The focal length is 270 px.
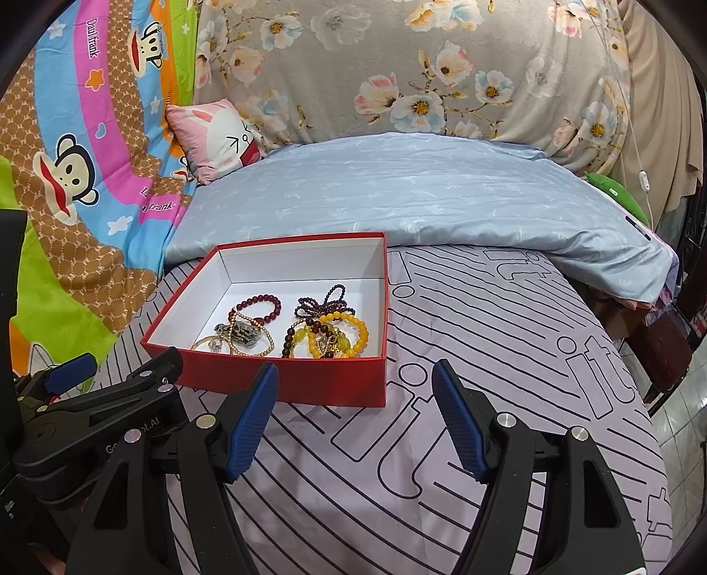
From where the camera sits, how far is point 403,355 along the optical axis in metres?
0.251

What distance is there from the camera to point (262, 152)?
1011 mm

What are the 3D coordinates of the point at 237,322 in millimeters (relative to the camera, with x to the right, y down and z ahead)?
(-127, 26, 277)

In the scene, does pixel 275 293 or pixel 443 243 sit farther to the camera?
pixel 443 243

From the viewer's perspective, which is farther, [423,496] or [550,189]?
[550,189]

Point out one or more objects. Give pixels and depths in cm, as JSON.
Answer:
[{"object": "striped grey bedsheet", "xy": [486, 354], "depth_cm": 23.9}, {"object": "floral cover", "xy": [397, 66], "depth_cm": 74.3}]

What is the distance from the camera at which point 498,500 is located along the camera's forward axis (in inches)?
1.71

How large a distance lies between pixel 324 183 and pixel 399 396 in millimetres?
515

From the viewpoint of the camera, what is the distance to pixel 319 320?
28.0 centimetres

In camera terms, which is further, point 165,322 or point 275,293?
point 275,293

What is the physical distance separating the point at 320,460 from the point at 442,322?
18.1cm

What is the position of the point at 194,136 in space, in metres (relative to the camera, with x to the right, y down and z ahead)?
(-0.545, -0.549, 0.694)

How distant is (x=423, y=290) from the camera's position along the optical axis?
0.321 meters

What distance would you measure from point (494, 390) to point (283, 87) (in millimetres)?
1172

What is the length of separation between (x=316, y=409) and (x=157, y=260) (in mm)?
422

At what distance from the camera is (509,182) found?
0.574m

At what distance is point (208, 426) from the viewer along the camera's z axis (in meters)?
0.068

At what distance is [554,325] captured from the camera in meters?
0.250
